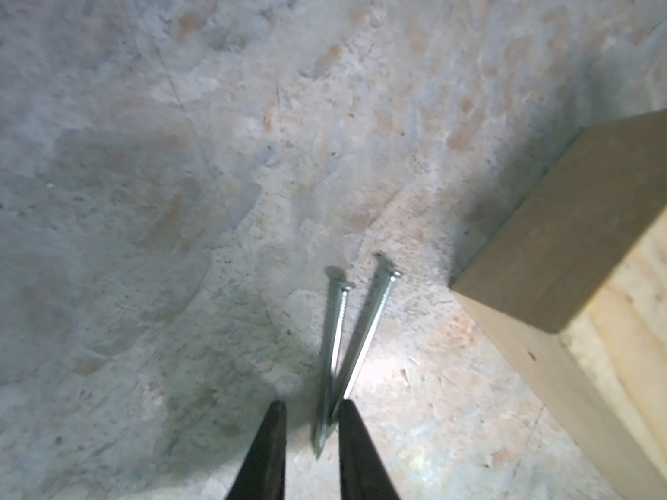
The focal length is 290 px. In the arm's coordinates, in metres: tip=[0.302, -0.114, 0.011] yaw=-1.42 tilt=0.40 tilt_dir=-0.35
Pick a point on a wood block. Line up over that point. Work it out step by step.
Wood block: at (585, 286)
Spot straight below the gripper: (309, 403)
Offset right in the image ≈ 0.067 m
Offset up in the image ≈ 0.042 m
Image right, in the arm's axes = (cos(yaw), sin(yaw)) = (cos(-1.42), sin(-1.42)) = (0.150, -0.989)
Image up, in the arm's axes = (-sin(yaw), cos(yaw)) = (0.989, 0.150)
Move = offset right * image right + offset up * image up = 0.067 * (0.150, -0.989) + 0.042 * (0.989, 0.150) = (0.052, -0.060) m
Goal = tip + move = (0.302, -0.114) + (0.052, -0.060) = (0.354, -0.174) m
Length of the move = sqrt(0.052^2 + (-0.060)^2) = 0.079 m
Lined up before moving (within 0.02 m)? 0.079 >= 0.02, so no
